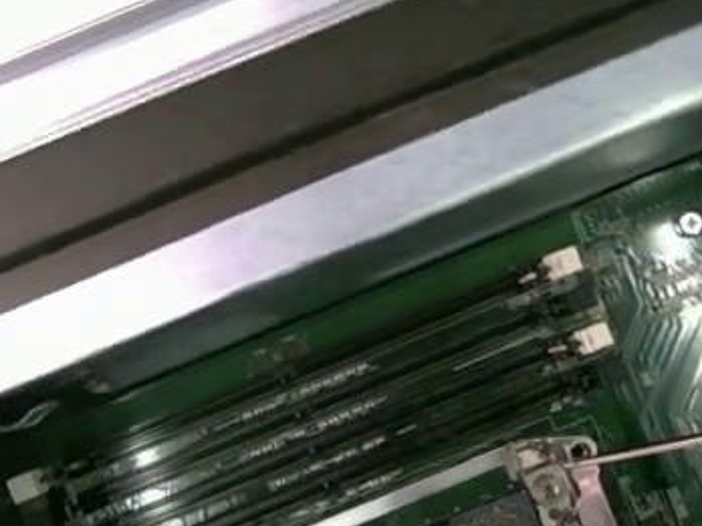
checking depth order, the spot at pixel x=232, y=520 or the spot at pixel x=65, y=184 nearer the camera?
Answer: the spot at pixel x=65, y=184
If I'm looking through this camera, how far away is the spot at pixel x=620, y=258?
Answer: 217 millimeters
Is the spot at pixel x=335, y=414 nearer to the point the photo was taken from than the spot at pixel x=331, y=140? True or false?
Answer: false
